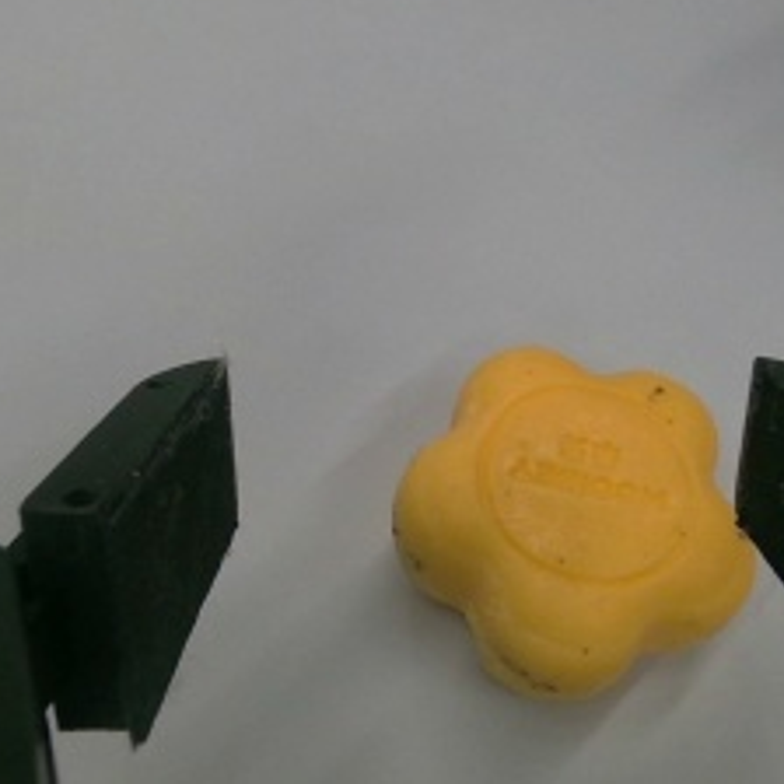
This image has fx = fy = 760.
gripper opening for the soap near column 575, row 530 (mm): 62
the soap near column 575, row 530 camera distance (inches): 5
